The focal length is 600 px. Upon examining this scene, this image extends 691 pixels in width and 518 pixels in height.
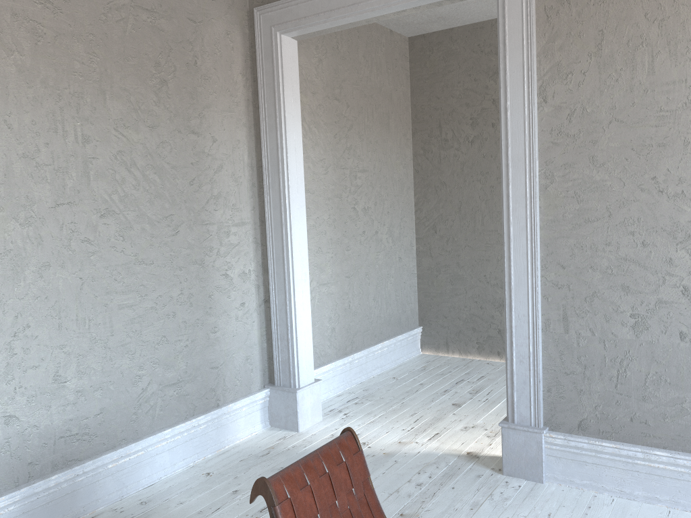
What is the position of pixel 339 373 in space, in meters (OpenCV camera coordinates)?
(-0.27, 0.99, 5.13)

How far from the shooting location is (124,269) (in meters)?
3.38

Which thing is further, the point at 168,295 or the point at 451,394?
the point at 451,394

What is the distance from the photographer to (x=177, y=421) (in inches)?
146

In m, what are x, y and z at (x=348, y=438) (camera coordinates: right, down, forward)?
(-0.09, 0.68, 2.28)

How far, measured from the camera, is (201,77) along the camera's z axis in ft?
12.6

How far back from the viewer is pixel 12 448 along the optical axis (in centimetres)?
287

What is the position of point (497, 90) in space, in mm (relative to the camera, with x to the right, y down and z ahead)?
(1203, -1609, 5691)

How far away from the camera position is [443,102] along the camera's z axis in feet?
19.7

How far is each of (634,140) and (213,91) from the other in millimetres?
2584

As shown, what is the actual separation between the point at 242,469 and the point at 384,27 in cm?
419

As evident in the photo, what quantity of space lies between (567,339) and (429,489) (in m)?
1.12

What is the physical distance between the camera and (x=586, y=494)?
3.17m

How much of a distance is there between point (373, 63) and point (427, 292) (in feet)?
7.76

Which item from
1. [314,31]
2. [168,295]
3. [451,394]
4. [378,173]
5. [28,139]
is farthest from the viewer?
[378,173]

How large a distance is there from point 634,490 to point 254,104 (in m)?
3.38

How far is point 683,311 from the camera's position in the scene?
2.91 metres

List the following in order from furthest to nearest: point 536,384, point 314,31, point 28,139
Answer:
point 314,31 → point 536,384 → point 28,139

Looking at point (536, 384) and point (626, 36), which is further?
point (536, 384)

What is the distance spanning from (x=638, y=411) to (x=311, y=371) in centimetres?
223

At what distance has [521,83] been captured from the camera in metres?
3.20

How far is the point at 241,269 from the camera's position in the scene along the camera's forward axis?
13.7 feet

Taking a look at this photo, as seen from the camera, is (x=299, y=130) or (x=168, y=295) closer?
(x=168, y=295)
